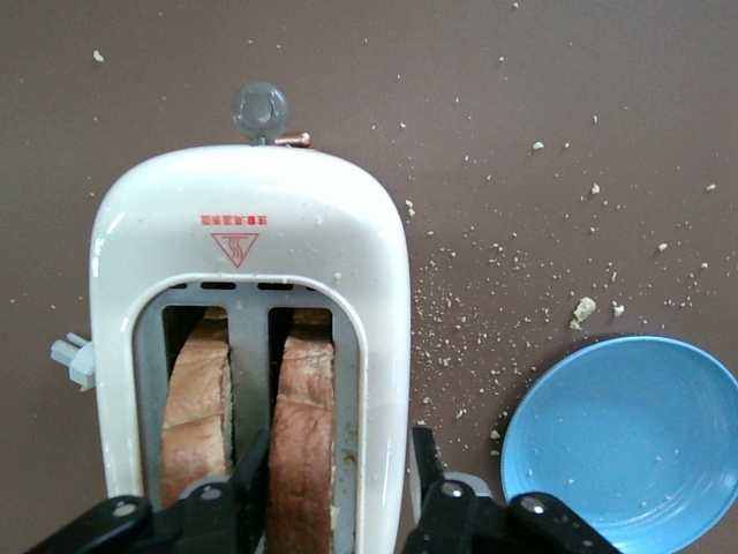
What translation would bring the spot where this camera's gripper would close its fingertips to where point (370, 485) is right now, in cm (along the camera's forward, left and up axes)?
(2.4, -0.9, -2.4)

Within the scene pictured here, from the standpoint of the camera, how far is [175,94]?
0.999ft

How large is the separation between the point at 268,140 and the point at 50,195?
231mm

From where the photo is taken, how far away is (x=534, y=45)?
1.002ft

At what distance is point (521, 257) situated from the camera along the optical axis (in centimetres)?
33.5

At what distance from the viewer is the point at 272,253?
167mm

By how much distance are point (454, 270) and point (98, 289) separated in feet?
0.772

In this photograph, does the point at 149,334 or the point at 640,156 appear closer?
the point at 149,334

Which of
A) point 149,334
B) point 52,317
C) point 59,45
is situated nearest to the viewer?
point 149,334

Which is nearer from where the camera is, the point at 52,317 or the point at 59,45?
the point at 59,45

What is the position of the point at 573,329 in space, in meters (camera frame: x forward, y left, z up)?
(0.347, -0.157, -0.037)

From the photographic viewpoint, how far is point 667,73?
311 millimetres

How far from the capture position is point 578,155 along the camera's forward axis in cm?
32.1

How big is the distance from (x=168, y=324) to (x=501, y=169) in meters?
0.245

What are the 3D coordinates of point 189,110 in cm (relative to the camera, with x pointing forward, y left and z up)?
(30.7, 12.7, 11.9)

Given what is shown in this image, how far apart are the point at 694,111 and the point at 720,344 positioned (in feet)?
0.598

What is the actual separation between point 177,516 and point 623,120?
1.160 ft

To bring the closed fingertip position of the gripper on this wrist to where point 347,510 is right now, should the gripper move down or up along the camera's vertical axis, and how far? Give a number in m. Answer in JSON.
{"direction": "down", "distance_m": 0.037}

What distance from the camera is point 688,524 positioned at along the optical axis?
0.363 m

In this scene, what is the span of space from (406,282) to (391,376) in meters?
0.039

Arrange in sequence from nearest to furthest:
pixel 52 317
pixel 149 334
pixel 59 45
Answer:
1. pixel 149 334
2. pixel 59 45
3. pixel 52 317

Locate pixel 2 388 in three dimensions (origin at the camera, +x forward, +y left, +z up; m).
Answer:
(0.344, 0.287, -0.082)

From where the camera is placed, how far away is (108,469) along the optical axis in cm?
18.4

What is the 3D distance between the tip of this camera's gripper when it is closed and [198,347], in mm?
68

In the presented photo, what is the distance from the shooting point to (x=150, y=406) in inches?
7.10

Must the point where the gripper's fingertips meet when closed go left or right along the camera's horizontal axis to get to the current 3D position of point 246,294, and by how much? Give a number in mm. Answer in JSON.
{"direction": "left", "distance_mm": 39}
